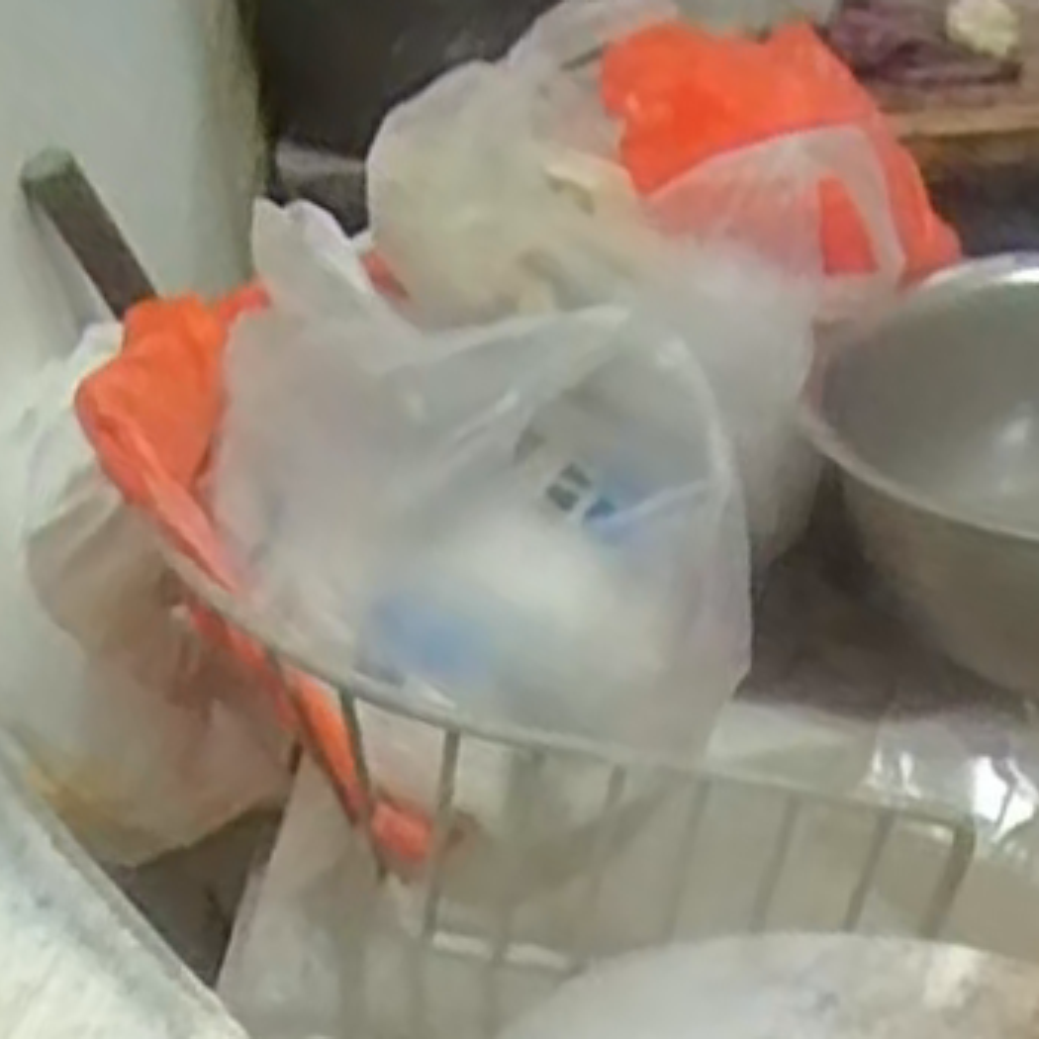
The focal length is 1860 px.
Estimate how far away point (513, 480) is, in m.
0.600
